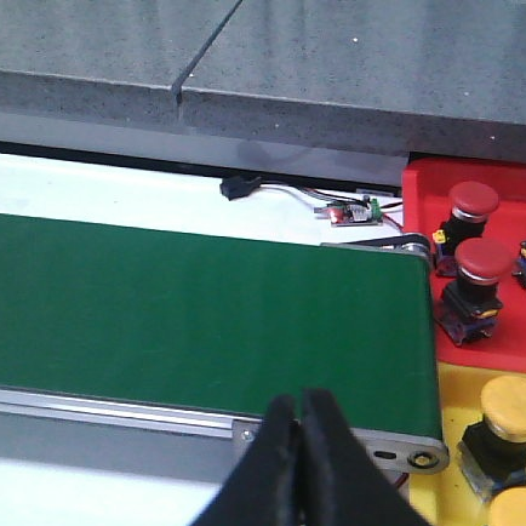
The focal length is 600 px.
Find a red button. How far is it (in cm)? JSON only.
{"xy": [474, 199], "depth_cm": 45.1}
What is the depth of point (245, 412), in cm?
31.7
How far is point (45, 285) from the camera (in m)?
0.38
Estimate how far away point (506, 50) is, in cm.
64.5
